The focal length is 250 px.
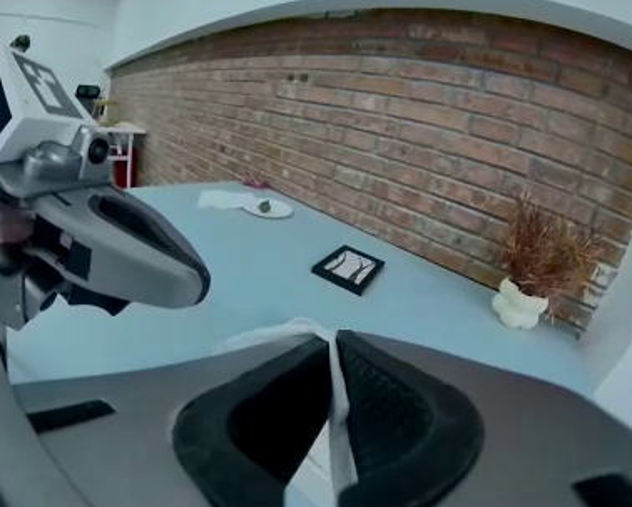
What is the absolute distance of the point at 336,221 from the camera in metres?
0.81

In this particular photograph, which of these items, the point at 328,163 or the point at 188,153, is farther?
the point at 188,153

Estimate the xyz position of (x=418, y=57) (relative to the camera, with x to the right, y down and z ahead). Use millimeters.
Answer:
(278, -529, 528)

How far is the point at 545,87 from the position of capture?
1.212 feet

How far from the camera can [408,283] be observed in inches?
21.55

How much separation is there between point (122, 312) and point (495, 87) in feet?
2.87

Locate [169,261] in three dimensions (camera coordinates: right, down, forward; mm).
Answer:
(-82, 7, 133)

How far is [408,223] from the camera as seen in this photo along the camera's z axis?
686 mm

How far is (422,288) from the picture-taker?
54.0 centimetres

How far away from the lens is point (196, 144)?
132.0 centimetres

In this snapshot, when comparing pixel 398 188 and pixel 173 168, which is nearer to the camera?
pixel 398 188

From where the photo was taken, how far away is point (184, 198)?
2.381ft

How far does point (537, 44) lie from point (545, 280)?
553 millimetres

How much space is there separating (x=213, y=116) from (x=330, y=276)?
3.796 feet

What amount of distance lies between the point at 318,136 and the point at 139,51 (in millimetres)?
2123

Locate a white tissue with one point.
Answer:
[338, 412]

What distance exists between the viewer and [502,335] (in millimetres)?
423

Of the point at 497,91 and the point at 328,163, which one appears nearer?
the point at 497,91
